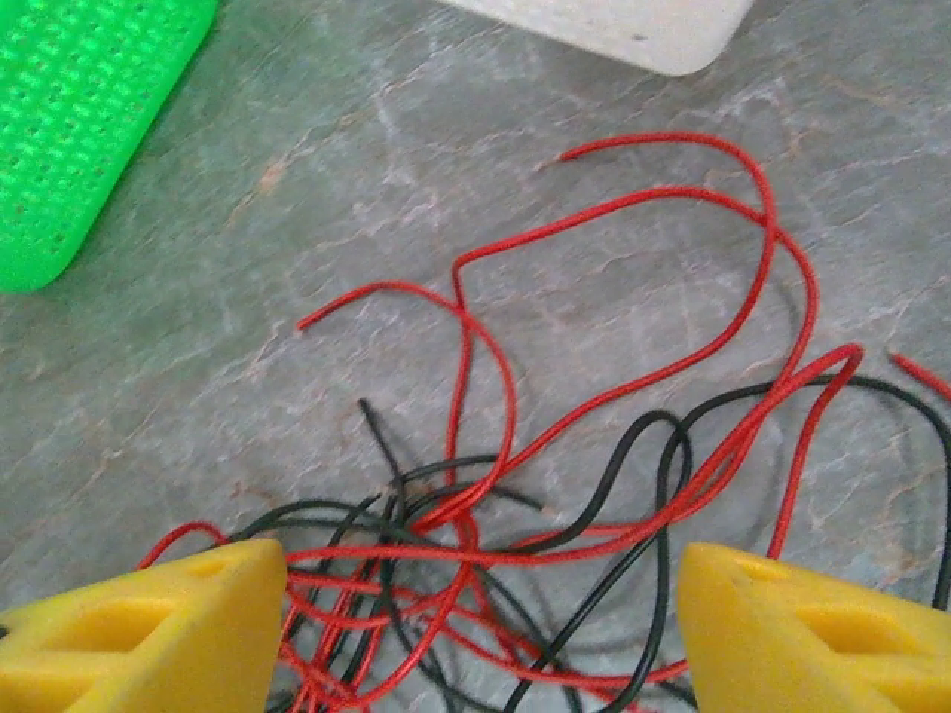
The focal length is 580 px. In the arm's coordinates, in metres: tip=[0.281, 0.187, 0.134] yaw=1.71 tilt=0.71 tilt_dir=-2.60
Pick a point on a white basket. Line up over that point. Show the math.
White basket: at (675, 37)
Spot straight below the gripper: (583, 515)
Error right in the image: about 0.038 m
Error up in the image: about 0.151 m
Image right, in the arm's axes = (cos(yaw), sin(yaw)) = (cos(1.71), sin(1.71)) = (-0.139, 0.990)
Image up, in the arm's axes = (-sin(yaw), cos(yaw)) = (-0.990, -0.139)
Move = error right * image right + error up * image up = 0.038 * (-0.139, 0.990) + 0.151 * (-0.990, -0.139) = (-0.155, 0.017) m
Goal = tip + move = (0.281, 0.187) + (-0.155, 0.017) = (0.126, 0.204) m
Length of the move = sqrt((-0.155)^2 + 0.017^2) = 0.156 m
Already lined up (within 0.02 m)? 0.156 >= 0.02, so no
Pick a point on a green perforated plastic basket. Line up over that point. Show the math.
Green perforated plastic basket: at (91, 67)
Spot straight below the gripper: (583, 515)
Error right in the image: about -0.196 m
Error up in the image: about 0.182 m
Image right, in the arm's axes = (cos(yaw), sin(yaw)) = (cos(1.71), sin(1.71)) = (-0.139, 0.990)
Image up, in the arm's axes = (-sin(yaw), cos(yaw)) = (-0.990, -0.139)
Move = error right * image right + error up * image up = -0.196 * (-0.139, 0.990) + 0.182 * (-0.990, -0.139) = (-0.153, -0.219) m
Goal = tip + move = (0.281, 0.187) + (-0.153, -0.219) = (0.128, -0.032) m
Length of the move = sqrt((-0.153)^2 + (-0.219)^2) = 0.267 m
Already lined up (within 0.02 m)? 0.267 >= 0.02, so no
